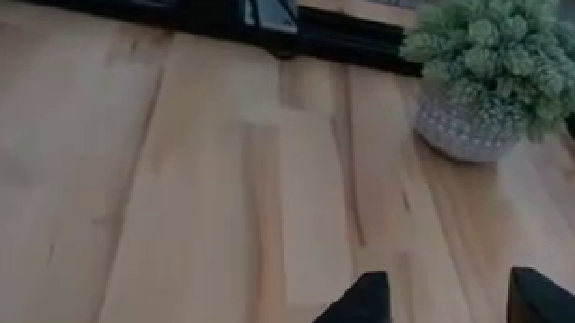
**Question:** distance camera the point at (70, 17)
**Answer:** 54.7 cm

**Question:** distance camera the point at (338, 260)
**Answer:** 36.9 cm

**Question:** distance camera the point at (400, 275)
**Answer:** 36.8 cm

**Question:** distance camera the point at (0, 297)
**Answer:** 30.8 cm

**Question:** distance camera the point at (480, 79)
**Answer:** 42.3 cm

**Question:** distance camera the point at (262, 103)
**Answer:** 49.7 cm

